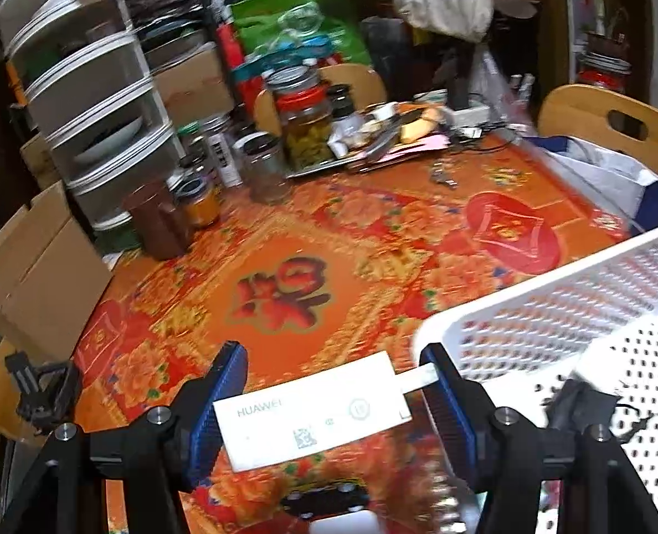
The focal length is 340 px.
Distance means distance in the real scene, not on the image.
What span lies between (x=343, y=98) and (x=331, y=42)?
1.805 feet

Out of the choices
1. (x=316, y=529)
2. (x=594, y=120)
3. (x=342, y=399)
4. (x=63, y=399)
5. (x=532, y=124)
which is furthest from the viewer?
(x=532, y=124)

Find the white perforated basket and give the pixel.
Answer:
(553, 298)

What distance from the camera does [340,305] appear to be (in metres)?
0.461

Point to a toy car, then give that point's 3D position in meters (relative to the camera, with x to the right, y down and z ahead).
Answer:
(325, 503), at (-0.004, 0.208, 0.246)

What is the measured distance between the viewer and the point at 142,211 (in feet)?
1.908

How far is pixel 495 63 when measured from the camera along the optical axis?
2.920 ft

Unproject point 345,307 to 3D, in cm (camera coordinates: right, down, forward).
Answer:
(2.3, 5.5, 45.5)

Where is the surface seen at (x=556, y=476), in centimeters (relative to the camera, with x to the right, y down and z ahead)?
(5.7, 5.4, 5.9)

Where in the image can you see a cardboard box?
(35, 276)

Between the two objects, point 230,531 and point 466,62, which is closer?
point 230,531

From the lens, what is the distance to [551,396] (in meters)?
0.274

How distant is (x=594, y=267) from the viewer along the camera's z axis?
0.223 meters

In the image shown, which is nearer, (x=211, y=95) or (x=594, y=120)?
(x=594, y=120)

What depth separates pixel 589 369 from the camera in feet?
0.817

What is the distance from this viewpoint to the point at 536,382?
0.289 meters

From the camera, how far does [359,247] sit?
1.769ft

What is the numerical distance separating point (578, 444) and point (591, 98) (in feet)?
3.283

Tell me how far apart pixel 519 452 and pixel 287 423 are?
63 millimetres

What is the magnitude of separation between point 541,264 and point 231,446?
482 mm

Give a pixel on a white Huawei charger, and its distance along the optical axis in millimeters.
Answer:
(312, 420), 91 millimeters
